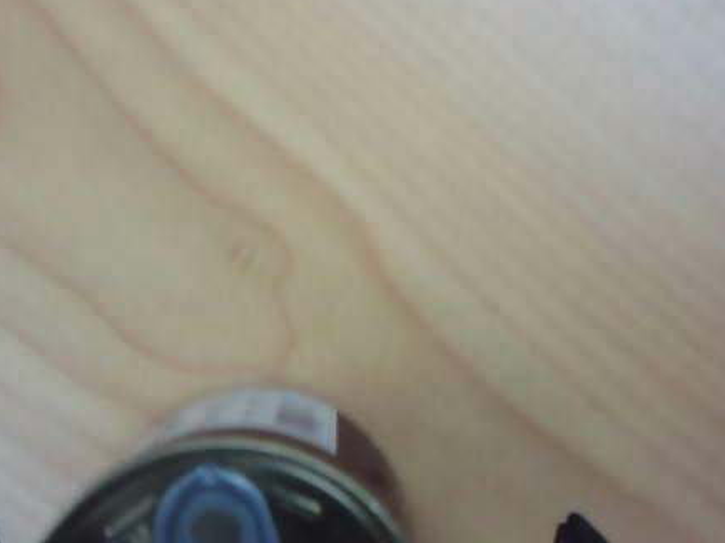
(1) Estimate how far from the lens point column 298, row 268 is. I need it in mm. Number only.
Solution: 134
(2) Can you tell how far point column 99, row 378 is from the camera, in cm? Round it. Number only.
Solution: 13
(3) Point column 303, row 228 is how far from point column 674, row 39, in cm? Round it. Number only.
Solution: 7
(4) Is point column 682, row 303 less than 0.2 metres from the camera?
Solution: yes
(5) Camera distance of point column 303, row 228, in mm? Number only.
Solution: 134
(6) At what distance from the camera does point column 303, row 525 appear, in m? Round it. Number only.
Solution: 0.10
